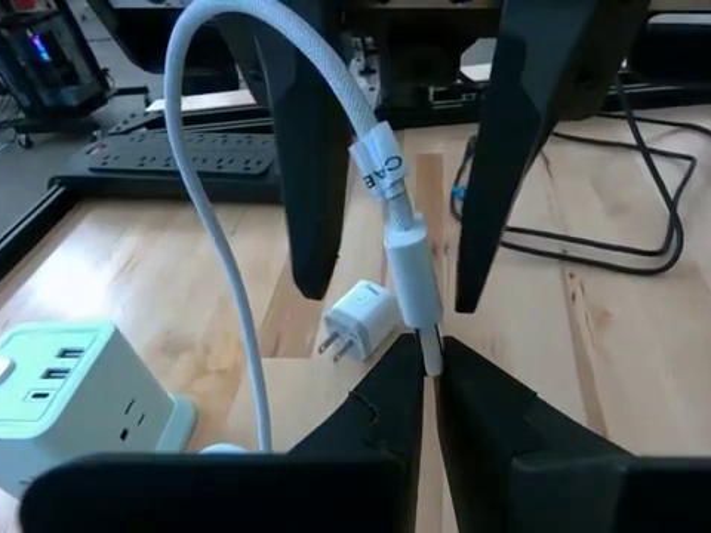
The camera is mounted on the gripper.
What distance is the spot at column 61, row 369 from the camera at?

23.6 centimetres

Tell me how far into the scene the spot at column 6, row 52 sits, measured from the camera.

295.7 centimetres

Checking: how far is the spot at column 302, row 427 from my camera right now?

28.5 centimetres

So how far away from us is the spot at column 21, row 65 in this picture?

302.2 centimetres

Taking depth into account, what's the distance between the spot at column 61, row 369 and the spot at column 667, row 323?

34.4 centimetres

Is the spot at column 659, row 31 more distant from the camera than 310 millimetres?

No

